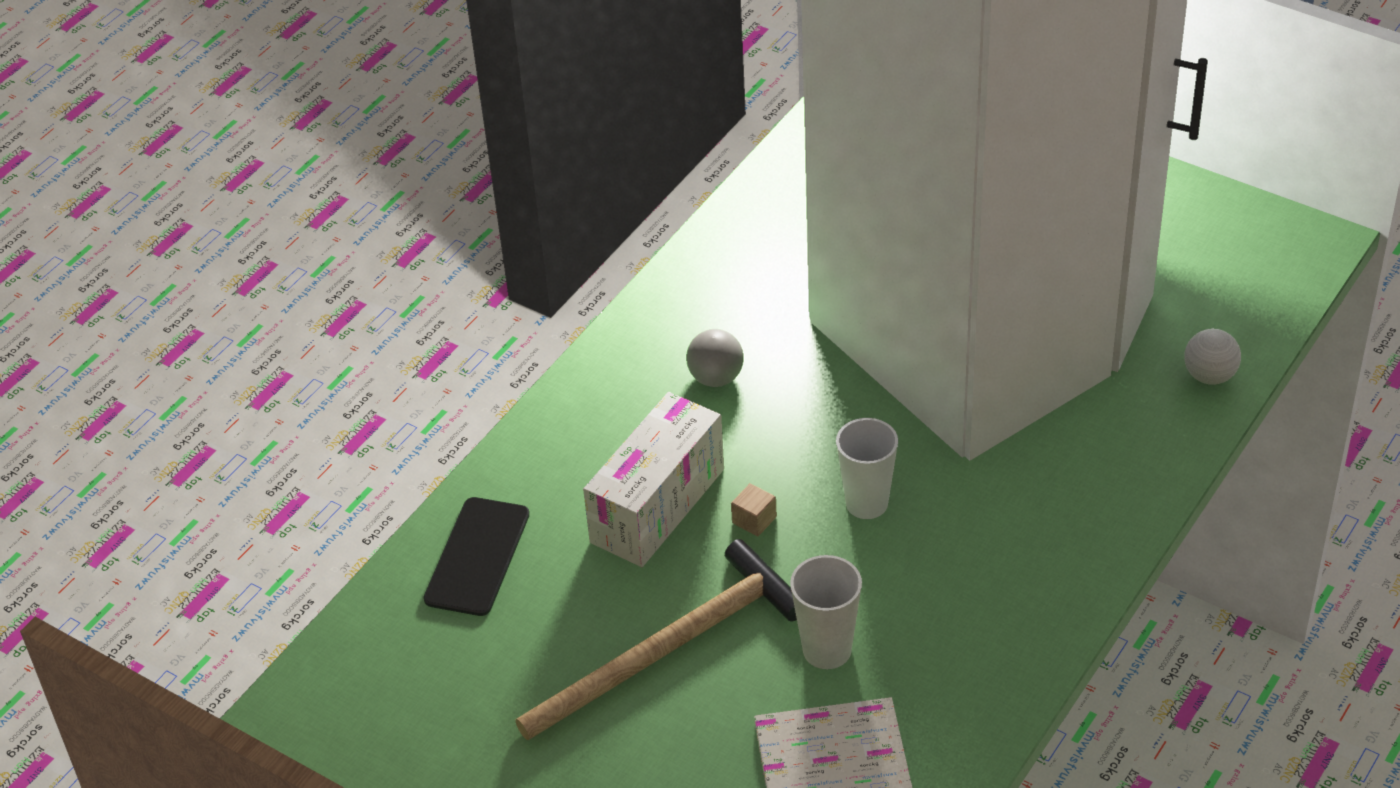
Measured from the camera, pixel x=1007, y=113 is 2.43 m away.
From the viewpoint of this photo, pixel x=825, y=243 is 2.81 m away.
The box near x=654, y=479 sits 2.65 m from the camera.
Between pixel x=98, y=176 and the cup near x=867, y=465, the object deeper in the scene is pixel x=98, y=176.
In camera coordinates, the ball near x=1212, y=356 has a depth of 2.79 m.
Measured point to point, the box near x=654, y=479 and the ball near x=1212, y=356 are 0.65 m apart.
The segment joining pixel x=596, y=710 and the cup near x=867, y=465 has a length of 0.39 m.
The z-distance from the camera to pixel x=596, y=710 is 2.56 m.
